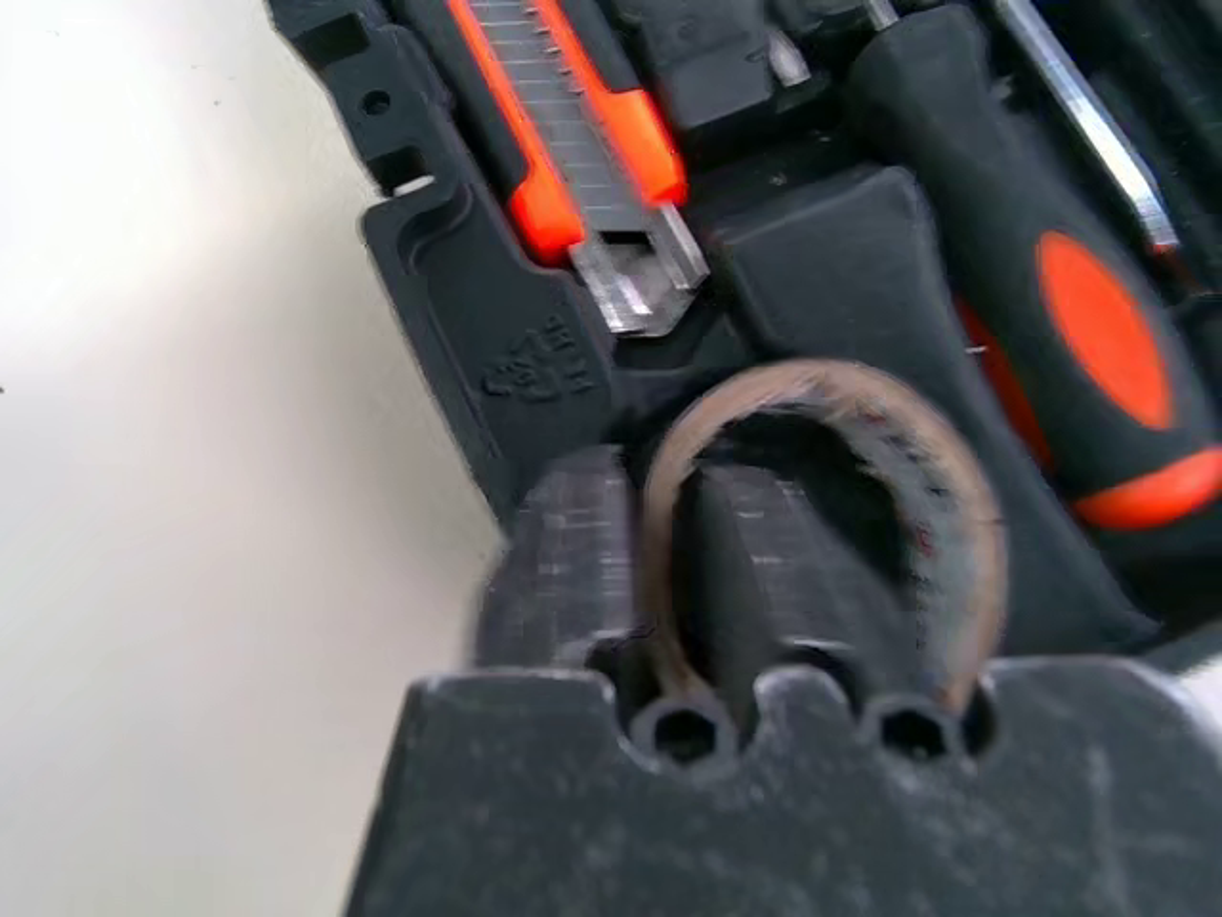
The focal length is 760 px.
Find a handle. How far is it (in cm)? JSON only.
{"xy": [1075, 316], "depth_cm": 11.5}
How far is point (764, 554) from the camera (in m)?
0.075
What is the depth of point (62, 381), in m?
0.142
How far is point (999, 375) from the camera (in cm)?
12.1
